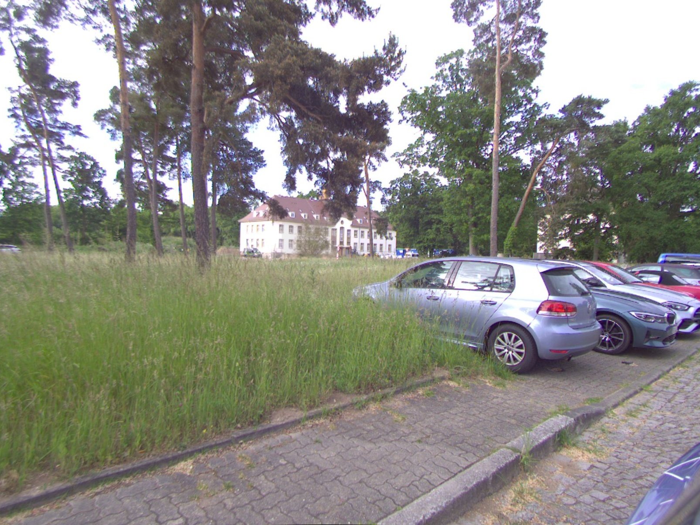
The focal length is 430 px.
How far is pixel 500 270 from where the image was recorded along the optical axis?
6.13 meters

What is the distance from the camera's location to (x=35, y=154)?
147 feet

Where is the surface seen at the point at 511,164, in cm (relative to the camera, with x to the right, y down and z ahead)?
(1903, -1118, 5217)

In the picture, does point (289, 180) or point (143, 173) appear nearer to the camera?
point (289, 180)

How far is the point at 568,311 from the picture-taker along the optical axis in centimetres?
559

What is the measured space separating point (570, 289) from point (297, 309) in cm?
360

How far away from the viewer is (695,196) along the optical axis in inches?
2354

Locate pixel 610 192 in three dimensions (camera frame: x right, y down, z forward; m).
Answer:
(37.25, -9.61, 63.98)

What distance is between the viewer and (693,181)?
2365 inches

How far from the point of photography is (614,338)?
24.0 ft

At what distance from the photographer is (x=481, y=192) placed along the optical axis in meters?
56.5

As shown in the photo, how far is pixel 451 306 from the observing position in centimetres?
564

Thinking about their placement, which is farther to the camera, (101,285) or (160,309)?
(160,309)

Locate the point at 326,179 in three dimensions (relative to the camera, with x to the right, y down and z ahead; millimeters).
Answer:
(-667, -2190, 11856)

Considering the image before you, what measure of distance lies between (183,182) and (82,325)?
49.6 meters

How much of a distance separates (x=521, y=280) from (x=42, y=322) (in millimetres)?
5355

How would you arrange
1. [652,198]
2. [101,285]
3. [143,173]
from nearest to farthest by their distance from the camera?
[101,285] < [143,173] < [652,198]

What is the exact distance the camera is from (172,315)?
4.35 metres

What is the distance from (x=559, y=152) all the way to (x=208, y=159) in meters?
51.9

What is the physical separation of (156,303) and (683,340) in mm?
9571

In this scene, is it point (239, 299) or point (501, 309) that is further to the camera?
point (501, 309)

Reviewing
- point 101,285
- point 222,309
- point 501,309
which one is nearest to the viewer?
point 101,285

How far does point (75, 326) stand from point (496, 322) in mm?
5053
